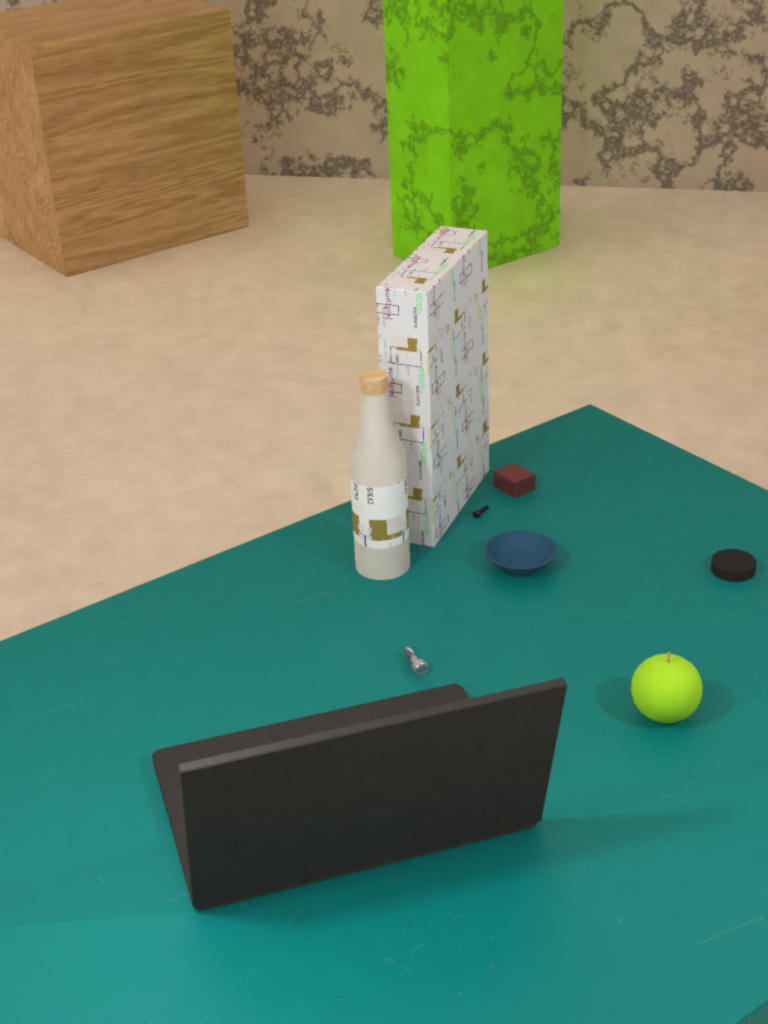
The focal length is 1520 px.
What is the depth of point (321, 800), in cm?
117.3
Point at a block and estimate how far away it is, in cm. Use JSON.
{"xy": [514, 480], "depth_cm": 177.5}
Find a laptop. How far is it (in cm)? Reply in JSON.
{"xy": [357, 787], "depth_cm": 117.6}
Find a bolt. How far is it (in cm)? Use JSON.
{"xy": [416, 663], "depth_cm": 148.7}
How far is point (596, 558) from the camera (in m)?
1.66
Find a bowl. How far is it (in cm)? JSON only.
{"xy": [521, 551], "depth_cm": 167.5}
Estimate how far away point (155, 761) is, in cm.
137.9
